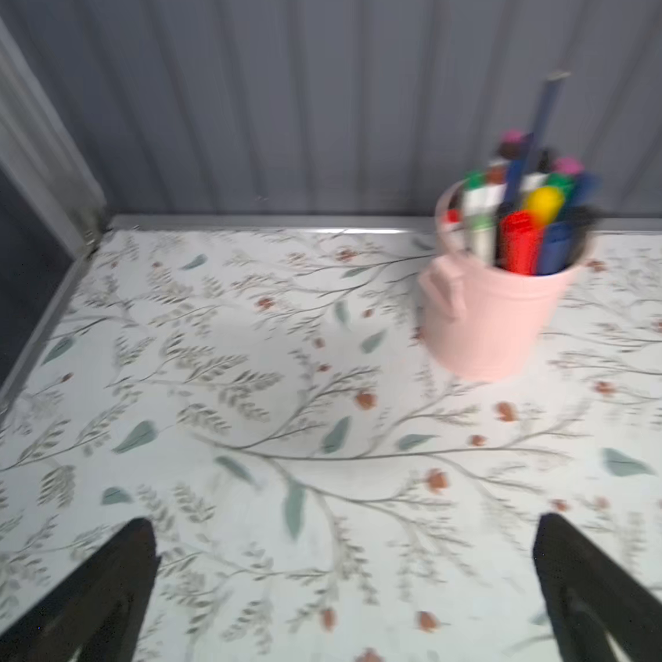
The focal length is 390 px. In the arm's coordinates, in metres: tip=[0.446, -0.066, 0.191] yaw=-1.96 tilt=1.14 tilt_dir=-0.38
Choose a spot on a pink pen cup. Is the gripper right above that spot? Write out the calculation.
Pink pen cup: at (488, 322)
Where the gripper would land: (349, 599)
Gap right in the image ≈ 0.092 m
Gap up in the image ≈ 0.133 m
Image right, in the arm's axes = (cos(yaw), sin(yaw)) = (cos(-1.96), sin(-1.96)) = (-0.379, -0.925)
Image up, in the arm's axes = (-sin(yaw), cos(yaw)) = (0.925, -0.379)
Move = gap right × image right + gap up × image up = 0.092 × (-0.379, -0.925) + 0.133 × (0.925, -0.379) = (0.088, -0.136) m
Target = tip + move = (0.446, -0.066) + (0.088, -0.136) = (0.534, -0.202) m
Length of the move = √(0.088² + (-0.136)²) = 0.162 m
Lined up (within 0.02 m)? 0.162 ≥ 0.02, so no
